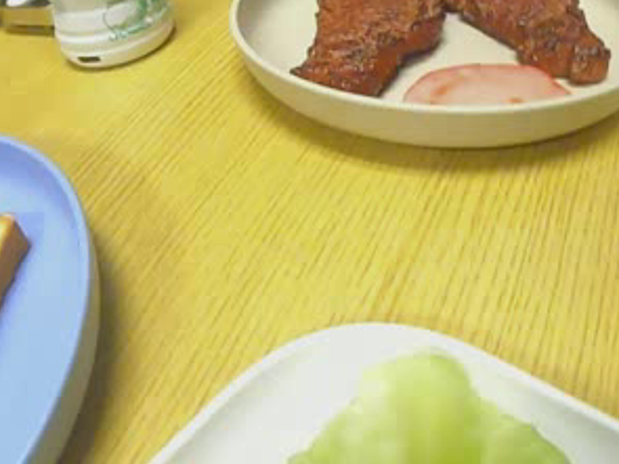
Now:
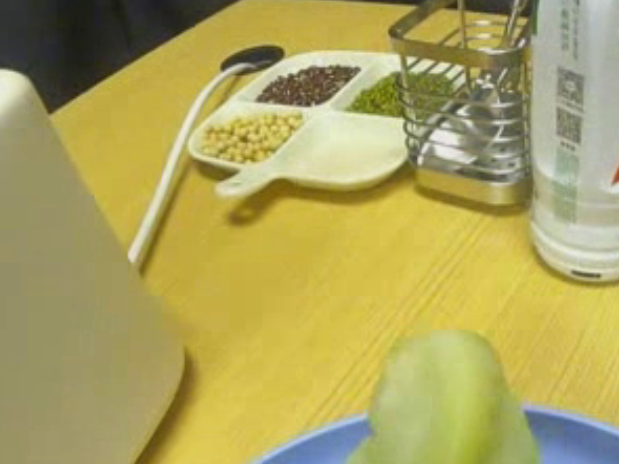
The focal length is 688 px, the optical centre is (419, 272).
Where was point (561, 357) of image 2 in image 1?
[44, 123]
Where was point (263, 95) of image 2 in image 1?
out of view
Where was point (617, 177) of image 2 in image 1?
out of view
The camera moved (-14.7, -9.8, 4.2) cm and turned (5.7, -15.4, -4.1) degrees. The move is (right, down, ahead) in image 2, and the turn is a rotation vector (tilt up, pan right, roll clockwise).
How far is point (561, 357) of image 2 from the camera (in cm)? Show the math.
Same point in image 1: (44, 123)
Lens distortion: too large to triangulate
Depth by eye ≈ 28.1 cm
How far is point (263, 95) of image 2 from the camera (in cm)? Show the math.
Same point in image 1: out of view, so can't triangulate
Depth by eye ≈ 48.2 cm
